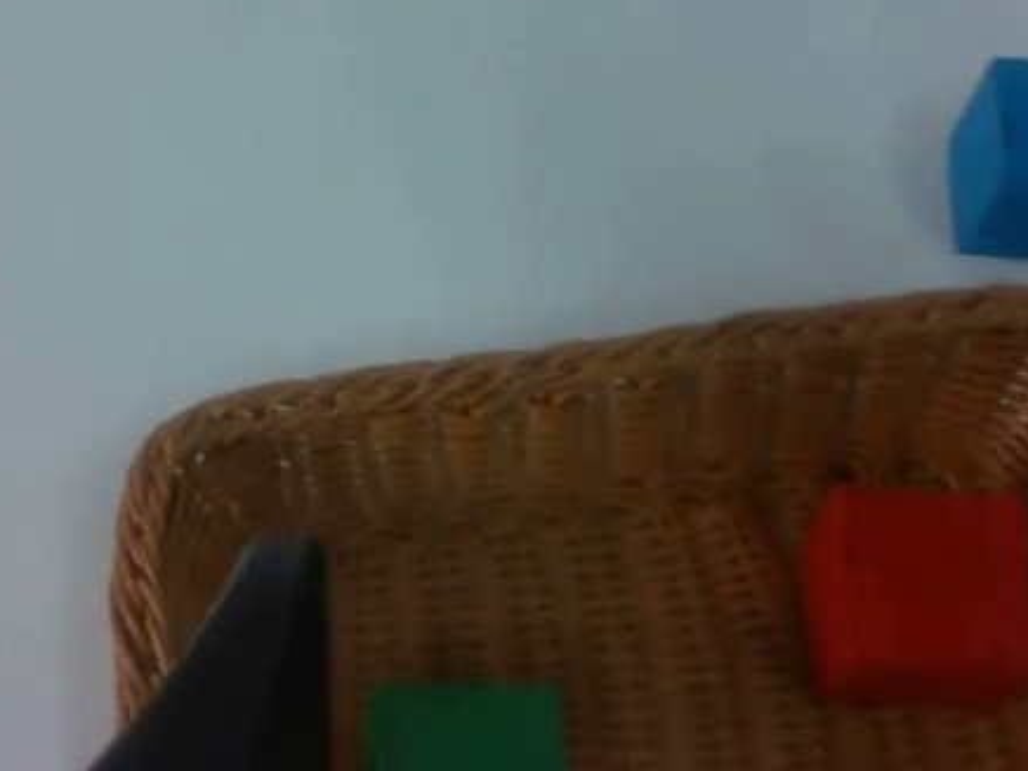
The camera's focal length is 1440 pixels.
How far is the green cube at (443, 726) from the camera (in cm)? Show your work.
Real span ≈ 4.9 cm
Endpoints: (366, 726), (562, 726)
Apparent span = 562 − 366 = 196 px
Depth = focal length × real span / apparent span = 1440 × 4.9 / 196 = 36.0 cm
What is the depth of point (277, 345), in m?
0.492
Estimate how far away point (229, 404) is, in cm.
41.4
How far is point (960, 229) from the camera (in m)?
0.498
